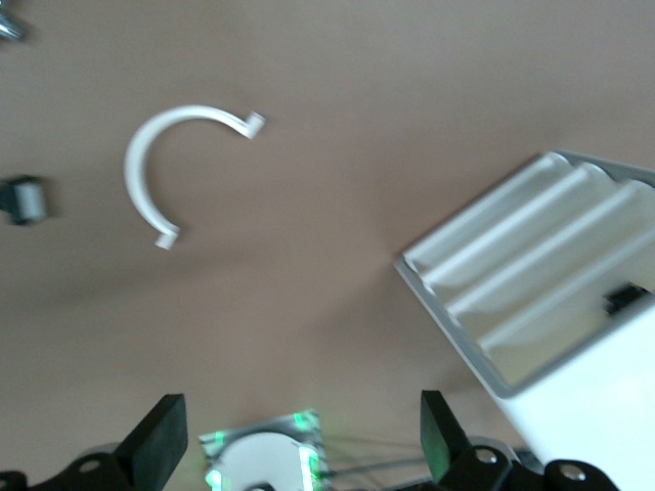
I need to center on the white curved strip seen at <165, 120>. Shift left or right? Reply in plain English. From what I can see, left.
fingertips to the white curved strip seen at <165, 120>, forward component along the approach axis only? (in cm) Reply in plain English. 29.3 cm ahead.
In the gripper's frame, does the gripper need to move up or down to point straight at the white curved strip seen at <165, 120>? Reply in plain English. Shift up.
